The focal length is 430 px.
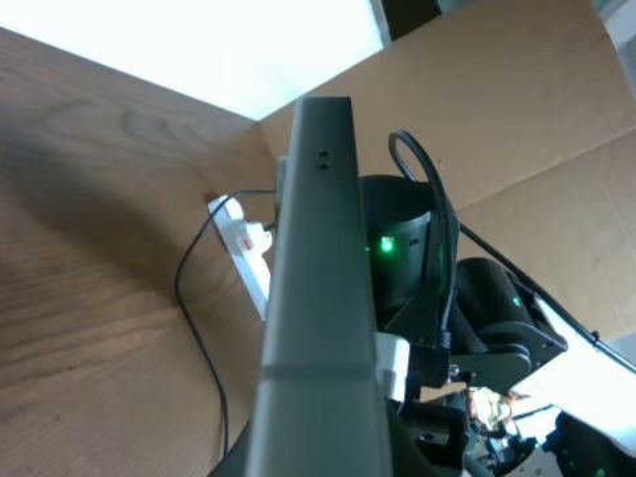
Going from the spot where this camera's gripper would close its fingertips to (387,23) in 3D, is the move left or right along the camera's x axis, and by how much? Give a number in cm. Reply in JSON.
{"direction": "right", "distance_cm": 13.9}

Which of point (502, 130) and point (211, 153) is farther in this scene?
point (502, 130)

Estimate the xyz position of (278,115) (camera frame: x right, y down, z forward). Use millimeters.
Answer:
(-97, -307, 1087)

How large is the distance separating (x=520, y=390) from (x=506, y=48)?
81.7 centimetres

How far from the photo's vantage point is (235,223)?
2.206 feet

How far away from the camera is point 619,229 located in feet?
2.84

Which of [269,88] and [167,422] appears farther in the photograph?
[269,88]

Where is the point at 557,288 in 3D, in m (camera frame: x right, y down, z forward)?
(0.523, 0.109, 0.913)

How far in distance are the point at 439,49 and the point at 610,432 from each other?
822 mm

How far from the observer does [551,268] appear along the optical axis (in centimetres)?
91.1

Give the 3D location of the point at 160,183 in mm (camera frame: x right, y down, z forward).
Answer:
(-213, -75, 596)

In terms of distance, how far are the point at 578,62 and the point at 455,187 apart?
0.34 m

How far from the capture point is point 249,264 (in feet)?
2.21

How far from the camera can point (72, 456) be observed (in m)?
0.33

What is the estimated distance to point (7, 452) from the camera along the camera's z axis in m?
0.29

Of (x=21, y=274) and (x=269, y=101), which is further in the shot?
(x=269, y=101)

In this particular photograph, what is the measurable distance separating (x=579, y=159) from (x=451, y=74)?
1.061 ft

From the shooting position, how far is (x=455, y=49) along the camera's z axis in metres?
0.91

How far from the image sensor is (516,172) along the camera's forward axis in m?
0.91

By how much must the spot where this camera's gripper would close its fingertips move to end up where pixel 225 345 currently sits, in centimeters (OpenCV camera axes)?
(-12.3, 10.5, 47.0)

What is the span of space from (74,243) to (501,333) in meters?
0.38

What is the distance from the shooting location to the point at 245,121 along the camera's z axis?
1.03 m

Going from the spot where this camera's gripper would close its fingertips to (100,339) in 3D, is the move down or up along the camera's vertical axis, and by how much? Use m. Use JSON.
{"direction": "down", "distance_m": 0.057}

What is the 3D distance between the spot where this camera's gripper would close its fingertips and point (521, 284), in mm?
267

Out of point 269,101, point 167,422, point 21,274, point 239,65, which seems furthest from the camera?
point 269,101

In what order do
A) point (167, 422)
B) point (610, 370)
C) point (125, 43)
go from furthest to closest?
point (125, 43)
point (167, 422)
point (610, 370)

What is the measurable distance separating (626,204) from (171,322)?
2.945 feet
